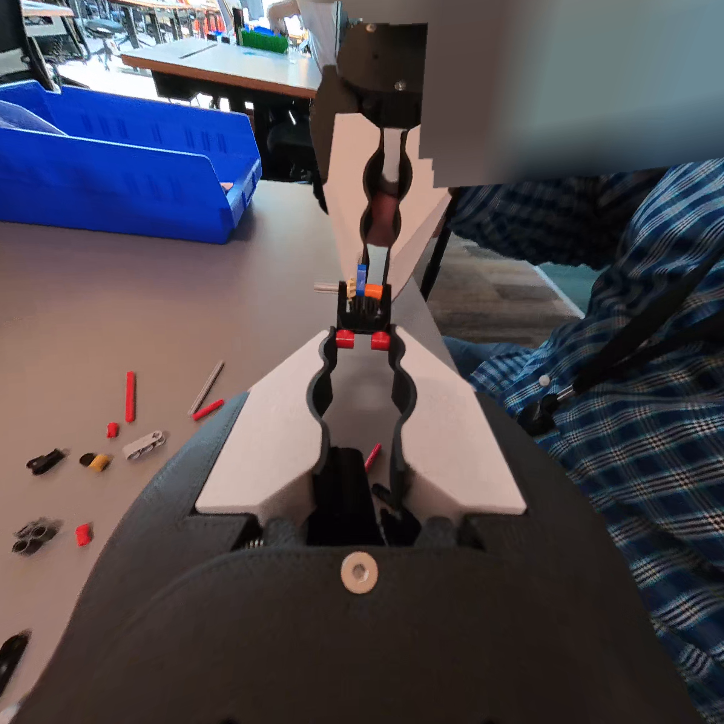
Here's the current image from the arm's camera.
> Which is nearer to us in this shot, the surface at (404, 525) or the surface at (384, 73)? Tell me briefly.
Looks like the surface at (384, 73).
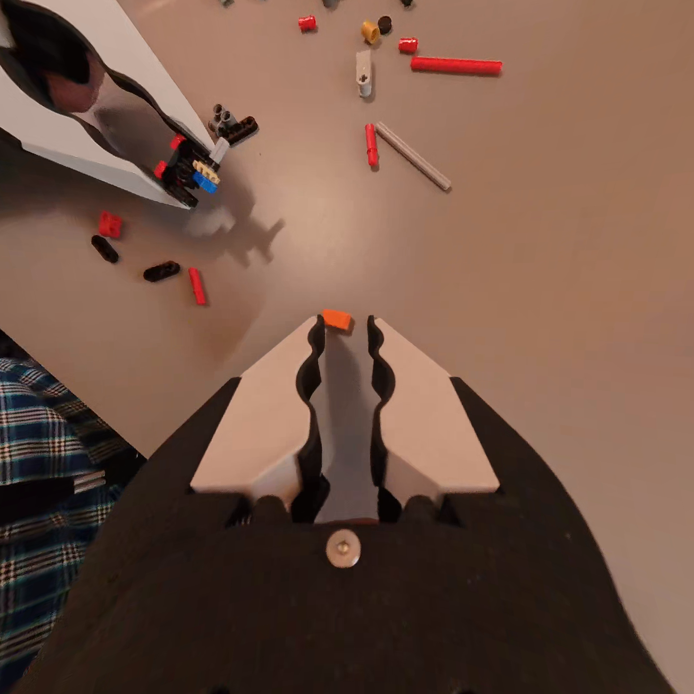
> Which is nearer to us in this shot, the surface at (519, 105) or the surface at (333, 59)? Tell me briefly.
Looks like the surface at (519, 105).
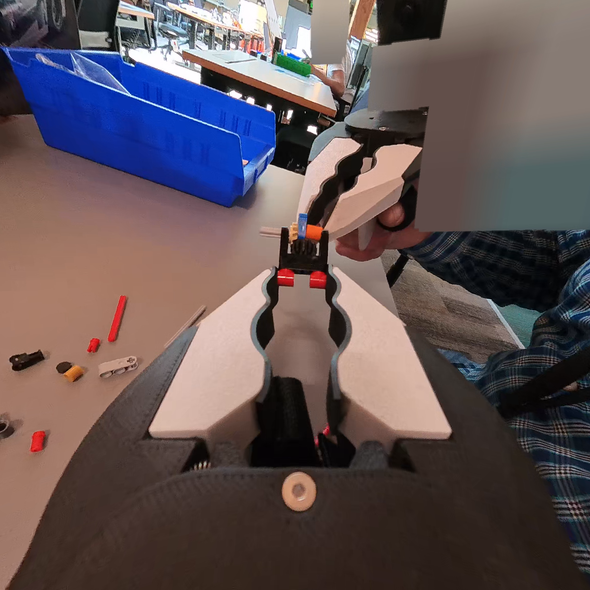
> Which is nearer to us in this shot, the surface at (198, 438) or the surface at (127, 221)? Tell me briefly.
Looks like the surface at (198, 438).
